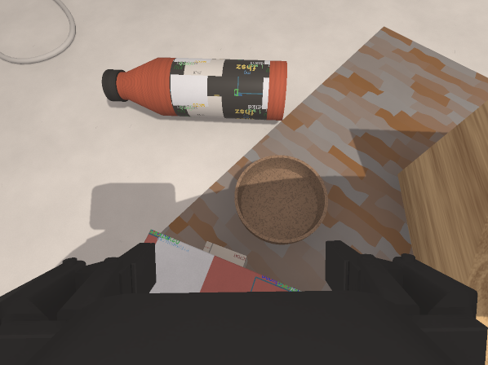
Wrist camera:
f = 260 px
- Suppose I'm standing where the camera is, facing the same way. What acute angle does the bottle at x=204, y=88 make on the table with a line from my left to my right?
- about 4 degrees
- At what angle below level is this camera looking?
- about 67 degrees
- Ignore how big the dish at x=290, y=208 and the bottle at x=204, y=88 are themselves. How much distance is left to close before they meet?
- about 0.039 m
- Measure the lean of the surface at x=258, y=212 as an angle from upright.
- about 90 degrees
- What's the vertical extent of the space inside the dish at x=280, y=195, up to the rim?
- about 0.017 m
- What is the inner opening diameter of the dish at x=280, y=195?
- about 0.070 m
